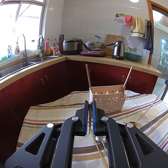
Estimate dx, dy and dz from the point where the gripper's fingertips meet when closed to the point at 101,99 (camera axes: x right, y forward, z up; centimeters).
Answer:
(6.5, 19.5, -3.1)

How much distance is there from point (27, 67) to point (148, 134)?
92.7 centimetres

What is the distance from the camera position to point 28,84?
519 mm

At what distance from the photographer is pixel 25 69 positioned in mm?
498

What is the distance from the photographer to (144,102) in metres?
0.45

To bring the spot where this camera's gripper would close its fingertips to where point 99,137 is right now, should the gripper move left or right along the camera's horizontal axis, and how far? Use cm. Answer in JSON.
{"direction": "right", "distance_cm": 5.1}

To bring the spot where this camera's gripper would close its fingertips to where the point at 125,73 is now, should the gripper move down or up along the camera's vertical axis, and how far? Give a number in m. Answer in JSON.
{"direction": "up", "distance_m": 0.145}

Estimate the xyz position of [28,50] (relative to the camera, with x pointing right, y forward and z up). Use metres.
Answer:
(-0.900, 0.961, 0.523)

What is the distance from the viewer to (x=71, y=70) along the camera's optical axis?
3.241 ft

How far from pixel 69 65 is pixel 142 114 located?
3.012 feet

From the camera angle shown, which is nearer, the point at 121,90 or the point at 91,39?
the point at 121,90

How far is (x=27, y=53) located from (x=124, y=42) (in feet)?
5.02

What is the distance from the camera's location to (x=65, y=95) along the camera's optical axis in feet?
3.55

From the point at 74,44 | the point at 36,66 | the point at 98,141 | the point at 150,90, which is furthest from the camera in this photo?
the point at 74,44

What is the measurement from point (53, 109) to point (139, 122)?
49.5 cm

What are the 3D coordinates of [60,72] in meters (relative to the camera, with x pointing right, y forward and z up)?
(-0.277, 0.888, 0.136)

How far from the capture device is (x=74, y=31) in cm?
130.5

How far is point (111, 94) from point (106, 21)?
1.32 metres

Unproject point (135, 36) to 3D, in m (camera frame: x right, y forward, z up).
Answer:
(0.808, 0.917, 0.766)

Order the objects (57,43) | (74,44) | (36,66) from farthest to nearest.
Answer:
(57,43)
(74,44)
(36,66)

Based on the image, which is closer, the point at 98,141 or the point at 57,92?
the point at 98,141

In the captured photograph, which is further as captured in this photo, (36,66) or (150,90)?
(150,90)

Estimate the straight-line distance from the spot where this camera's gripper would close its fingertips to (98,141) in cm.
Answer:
24.3

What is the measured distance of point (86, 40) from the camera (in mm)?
1298

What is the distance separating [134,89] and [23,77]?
106.2cm

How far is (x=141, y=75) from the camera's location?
663 mm

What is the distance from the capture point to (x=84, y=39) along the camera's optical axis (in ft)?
4.28
